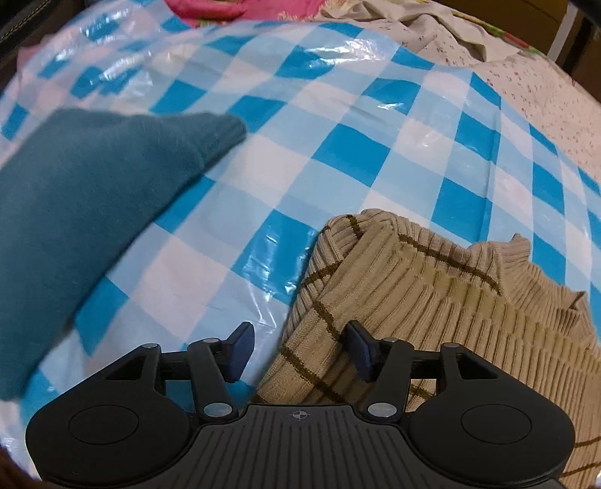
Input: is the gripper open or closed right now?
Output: Open
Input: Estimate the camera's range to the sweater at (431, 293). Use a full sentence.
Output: Seen from the camera, the sweater at (431, 293) lies at a depth of 6.7 inches.
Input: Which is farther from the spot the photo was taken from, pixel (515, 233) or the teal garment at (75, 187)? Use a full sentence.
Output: Between pixel (515, 233) and the teal garment at (75, 187), the one lying at greater depth is pixel (515, 233).
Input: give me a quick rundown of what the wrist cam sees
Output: A black two-finger gripper is at the bottom of the frame, over a glossy blue-and-white checkered sheet. A folded teal fabric item is on the left and a ribbed beige knit with brown stripes is on the right. More fabric, some pink and some pale with small specks, is along the top edge.
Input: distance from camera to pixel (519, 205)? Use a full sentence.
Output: The distance between the lens and pixel (519, 205) is 8.6 inches.
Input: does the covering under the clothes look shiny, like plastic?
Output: Yes, it looks shiny
